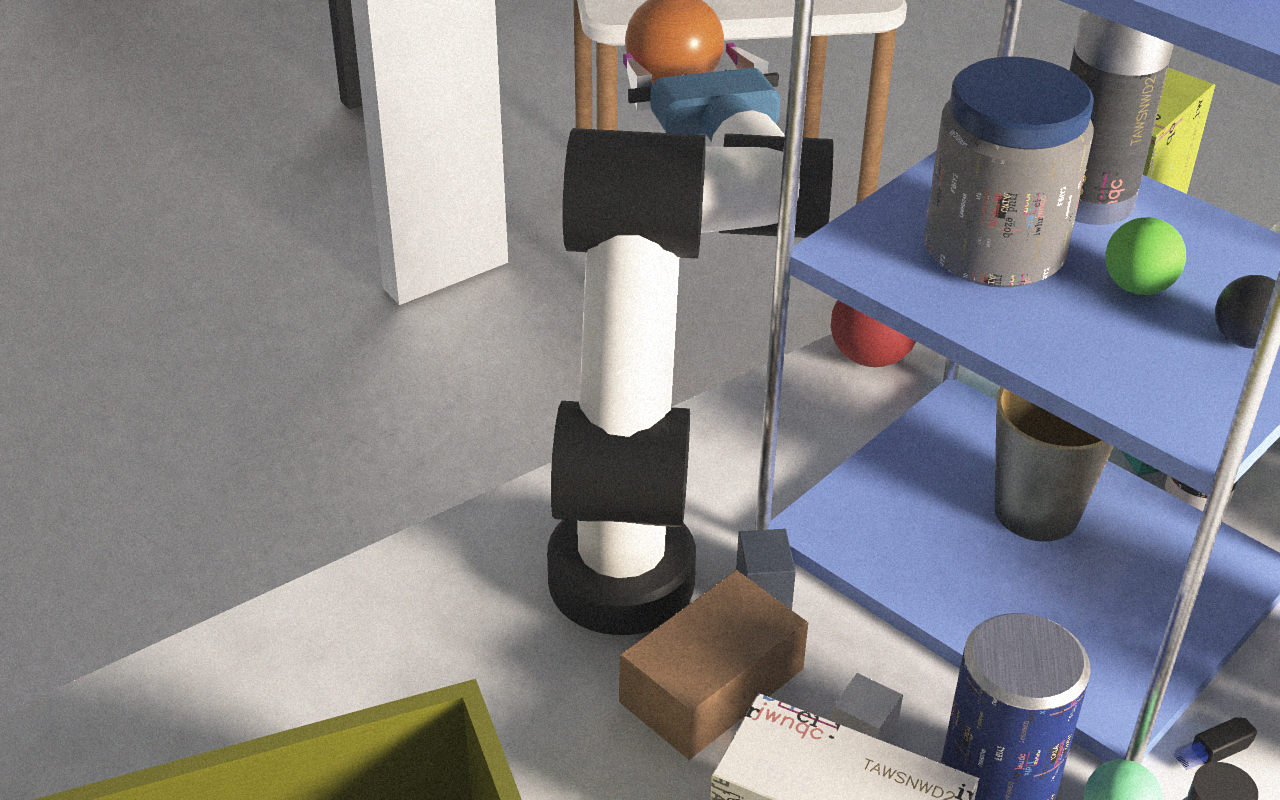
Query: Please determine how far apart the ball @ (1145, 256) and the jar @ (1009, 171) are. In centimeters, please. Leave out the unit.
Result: 9.2
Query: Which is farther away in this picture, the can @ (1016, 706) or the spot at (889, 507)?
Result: spot at (889, 507)
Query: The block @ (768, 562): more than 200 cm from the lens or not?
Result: No
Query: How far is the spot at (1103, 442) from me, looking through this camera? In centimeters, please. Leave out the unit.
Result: 104.7
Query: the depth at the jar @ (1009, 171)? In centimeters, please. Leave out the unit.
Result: 89.4
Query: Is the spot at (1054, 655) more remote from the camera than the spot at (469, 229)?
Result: No
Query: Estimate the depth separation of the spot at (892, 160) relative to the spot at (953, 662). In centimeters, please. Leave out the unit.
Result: 178.6
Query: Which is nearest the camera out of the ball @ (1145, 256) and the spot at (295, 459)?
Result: ball @ (1145, 256)
